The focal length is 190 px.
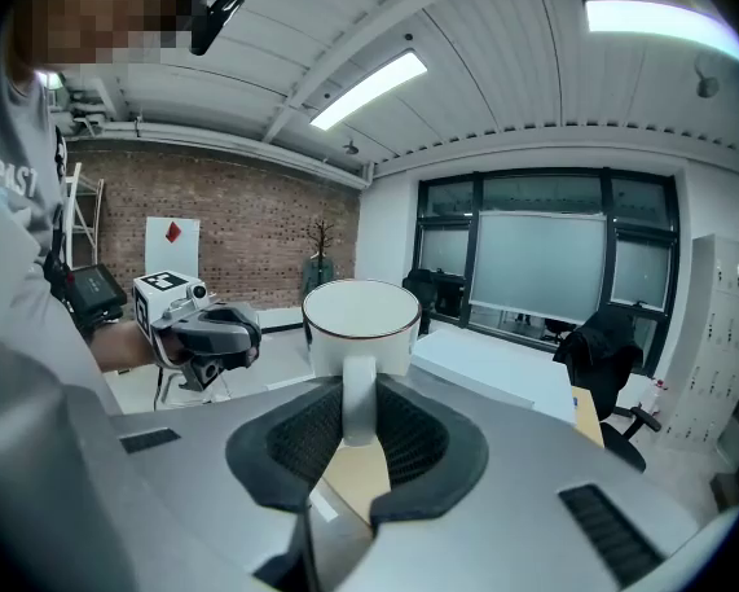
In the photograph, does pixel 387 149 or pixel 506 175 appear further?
pixel 387 149

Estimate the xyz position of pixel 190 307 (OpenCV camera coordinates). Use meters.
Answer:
(-0.207, 0.018, 0.180)

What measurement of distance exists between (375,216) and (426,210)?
2.903ft

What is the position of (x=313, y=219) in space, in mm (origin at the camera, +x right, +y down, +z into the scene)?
(-903, -1235, 2954)

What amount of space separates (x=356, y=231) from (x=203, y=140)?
2.802m

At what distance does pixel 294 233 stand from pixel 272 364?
189.5cm

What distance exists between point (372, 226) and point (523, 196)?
2.422 m

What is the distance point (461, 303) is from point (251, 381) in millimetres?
2830

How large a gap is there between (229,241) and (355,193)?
7.675 feet

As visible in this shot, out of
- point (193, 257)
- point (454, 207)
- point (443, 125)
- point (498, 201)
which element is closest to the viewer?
point (193, 257)

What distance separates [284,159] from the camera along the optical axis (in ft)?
7.038

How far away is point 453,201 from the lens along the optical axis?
2716mm

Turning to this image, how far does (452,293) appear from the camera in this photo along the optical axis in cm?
290.6

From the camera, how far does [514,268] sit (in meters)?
2.225

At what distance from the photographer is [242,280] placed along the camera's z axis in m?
2.416

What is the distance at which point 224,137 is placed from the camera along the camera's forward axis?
149.1cm

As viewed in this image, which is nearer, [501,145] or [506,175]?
[501,145]

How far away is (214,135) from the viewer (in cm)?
139.7

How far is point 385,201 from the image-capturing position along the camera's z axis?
10.245ft

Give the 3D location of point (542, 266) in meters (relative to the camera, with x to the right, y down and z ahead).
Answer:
(2.163, -0.326, 1.981)

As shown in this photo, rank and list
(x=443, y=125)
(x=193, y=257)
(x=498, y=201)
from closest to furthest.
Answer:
(x=193, y=257), (x=443, y=125), (x=498, y=201)

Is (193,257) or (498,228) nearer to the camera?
(193,257)

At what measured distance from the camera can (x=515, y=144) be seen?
61.96 inches
